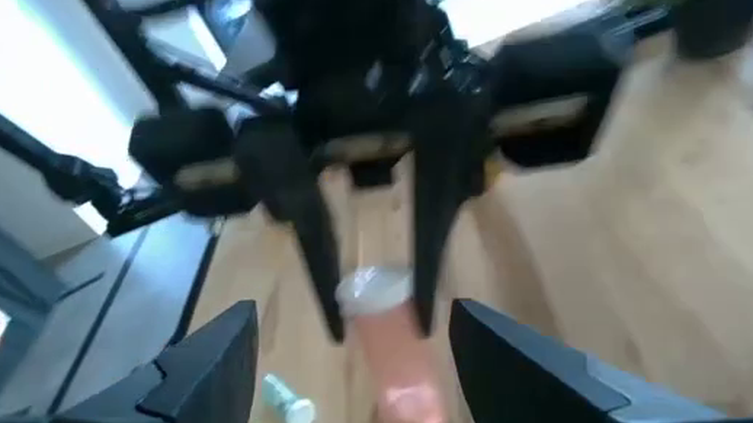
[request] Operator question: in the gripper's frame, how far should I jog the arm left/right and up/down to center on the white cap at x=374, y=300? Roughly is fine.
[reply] Shift 1 centimetre right and 3 centimetres down.
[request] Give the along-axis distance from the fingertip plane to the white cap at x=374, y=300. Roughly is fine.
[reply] Still 6 centimetres.
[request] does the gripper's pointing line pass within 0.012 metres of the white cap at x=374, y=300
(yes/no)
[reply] no
